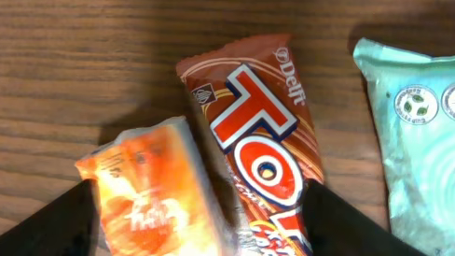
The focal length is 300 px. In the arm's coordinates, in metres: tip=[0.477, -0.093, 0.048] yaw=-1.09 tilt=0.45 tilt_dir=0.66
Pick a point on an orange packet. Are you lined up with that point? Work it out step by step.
Orange packet: at (157, 205)
Going straight down, the gripper lands at: (201, 170)
Gap right in the picture ~ -0.018 m
Gap up in the picture ~ -0.014 m
Picture right, in the arm's axes = (cos(yaw), sin(yaw)) = (cos(-1.09), sin(-1.09)) = (0.462, -0.887)
Picture up, in the arm's axes = (-sin(yaw), cos(yaw)) = (0.887, 0.462)
Move = gap right * picture right + gap up * picture up = -0.018 * (0.462, -0.887) + (-0.014) * (0.887, 0.462) = (-0.021, 0.009) m
Goal = tip + move = (0.477, -0.093) + (-0.021, 0.009) = (0.456, -0.084) m
Length of the move = sqrt((-0.021)**2 + 0.009**2) = 0.023 m
Lined up (within 0.02 m)? 0.023 >= 0.02, so no
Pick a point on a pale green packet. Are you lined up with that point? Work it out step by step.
Pale green packet: at (431, 92)
Going straight down, the gripper lands at: (201, 170)
Gap right in the picture ~ 0.084 m
Gap up in the picture ~ 0.033 m
Picture right, in the arm's axes = (cos(yaw), sin(yaw)) = (cos(-1.09), sin(-1.09)) = (0.462, -0.887)
Picture up, in the arm's axes = (-sin(yaw), cos(yaw)) = (0.887, 0.462)
Move = gap right * picture right + gap up * picture up = 0.084 * (0.462, -0.887) + 0.033 * (0.887, 0.462) = (0.068, -0.059) m
Goal = tip + move = (0.477, -0.093) + (0.068, -0.059) = (0.545, -0.152) m
Length of the move = sqrt(0.068**2 + (-0.059)**2) = 0.090 m
Lined up (within 0.02 m)? 0.090 >= 0.02, so no
